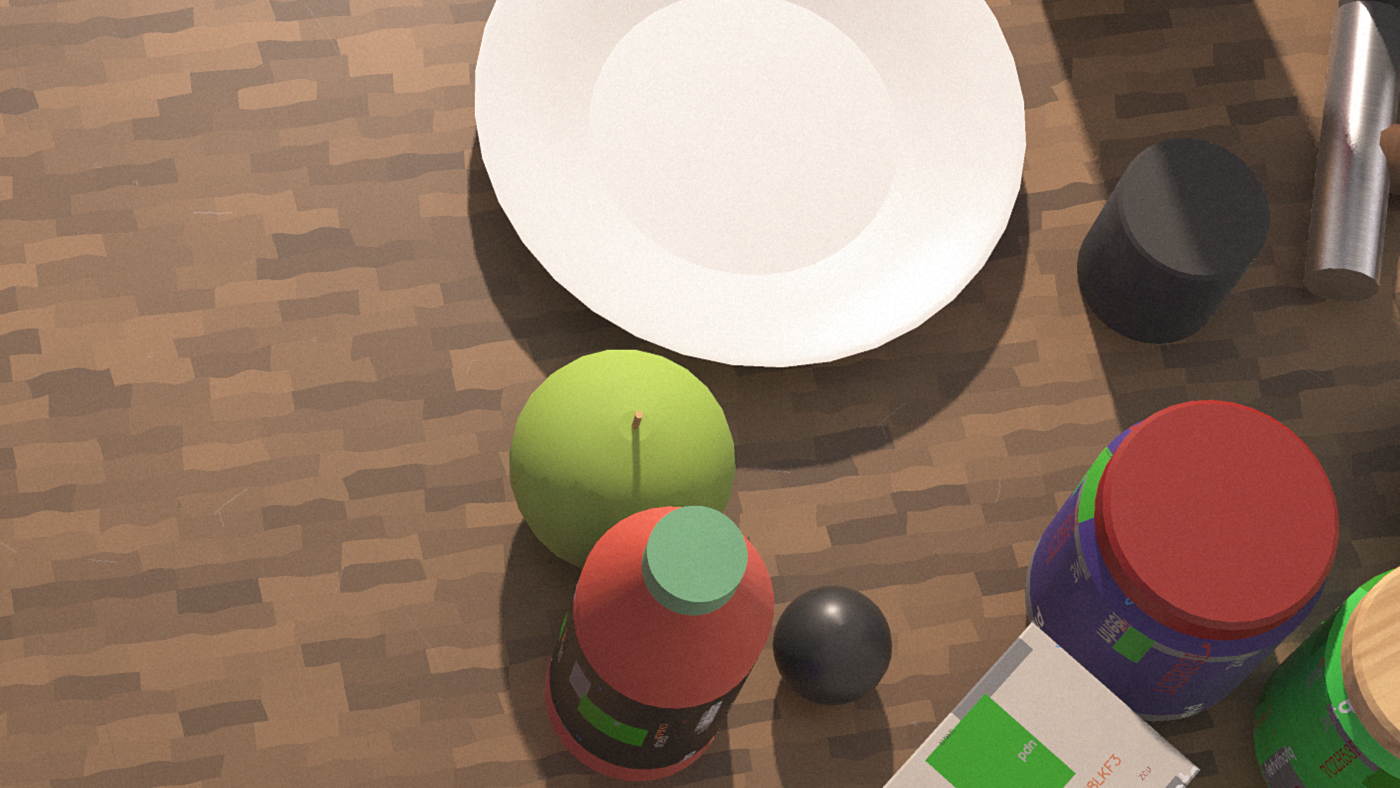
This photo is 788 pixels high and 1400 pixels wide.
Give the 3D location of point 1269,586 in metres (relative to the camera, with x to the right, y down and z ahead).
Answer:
(0.180, 0.061, 1.071)

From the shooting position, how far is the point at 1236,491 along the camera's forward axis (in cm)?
108.2

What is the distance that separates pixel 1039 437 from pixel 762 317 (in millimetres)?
107

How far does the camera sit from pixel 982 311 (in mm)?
1204

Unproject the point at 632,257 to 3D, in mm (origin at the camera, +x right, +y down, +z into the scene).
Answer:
(-24, -48, 1182)

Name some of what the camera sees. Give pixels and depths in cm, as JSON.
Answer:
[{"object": "bottle", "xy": [658, 641], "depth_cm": 101.7}, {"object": "ball", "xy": [832, 645], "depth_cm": 110.9}]

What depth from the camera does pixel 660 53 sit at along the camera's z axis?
1218 mm

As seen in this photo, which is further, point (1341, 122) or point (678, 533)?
point (1341, 122)

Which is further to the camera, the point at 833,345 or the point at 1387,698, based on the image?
the point at 833,345

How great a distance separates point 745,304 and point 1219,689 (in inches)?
8.29

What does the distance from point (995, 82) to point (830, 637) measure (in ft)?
0.747

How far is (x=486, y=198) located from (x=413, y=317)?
5.3 centimetres

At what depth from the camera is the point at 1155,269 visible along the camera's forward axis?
1156 mm

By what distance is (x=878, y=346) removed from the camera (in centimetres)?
119.3

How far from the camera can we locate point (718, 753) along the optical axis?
1.130 metres

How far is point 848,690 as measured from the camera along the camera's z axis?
43.90 inches

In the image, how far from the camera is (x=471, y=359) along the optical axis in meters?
1.169

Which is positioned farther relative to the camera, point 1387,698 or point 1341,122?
point 1341,122
